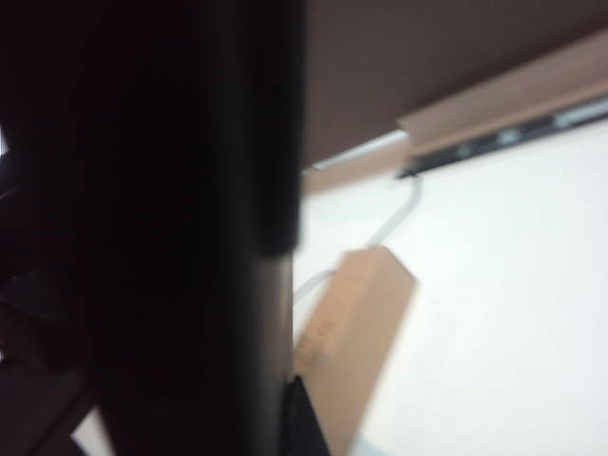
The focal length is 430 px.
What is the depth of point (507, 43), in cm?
57.9
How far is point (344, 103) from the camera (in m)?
0.794
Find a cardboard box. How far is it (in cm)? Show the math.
Position in the image: (347, 337)
Endpoints: (305, 329), (383, 361)
Size in the image = √((383 - 305)² + (361 - 329)²) = 84 px
Real size ≈ 8.3 cm
Distance from the camera = focal length × real size / size in the image = 430 × 8.3 / 84 = 42.5 cm
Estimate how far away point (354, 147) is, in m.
0.883
